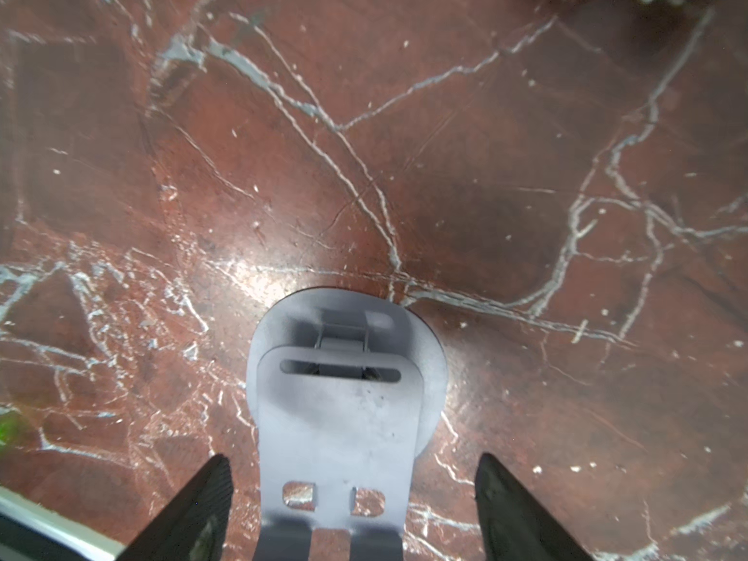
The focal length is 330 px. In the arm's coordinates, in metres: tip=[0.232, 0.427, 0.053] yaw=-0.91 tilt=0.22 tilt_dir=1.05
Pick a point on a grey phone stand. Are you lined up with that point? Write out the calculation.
Grey phone stand: pixel (335, 410)
Spot straight below the gripper: (357, 416)
Gap right in the image ≈ -0.008 m
Gap up in the image ≈ 0.001 m
Image right, in the arm's axes = (cos(yaw), sin(yaw)) = (cos(-0.91), sin(-0.91)) = (0.614, -0.790)
Image up, in the arm's axes = (-sin(yaw), cos(yaw)) = (0.790, 0.614)
Move = gap right × image right + gap up × image up = -0.008 × (0.614, -0.790) + 0.001 × (0.790, 0.614) = (-0.004, 0.007) m
Goal = tip + move = (0.232, 0.427) + (-0.004, 0.007) = (0.228, 0.434) m
Length of the move = √((-0.004)² + 0.007²) = 0.008 m
Lined up (within 0.02 m)? 0.008 < 0.02, so yes
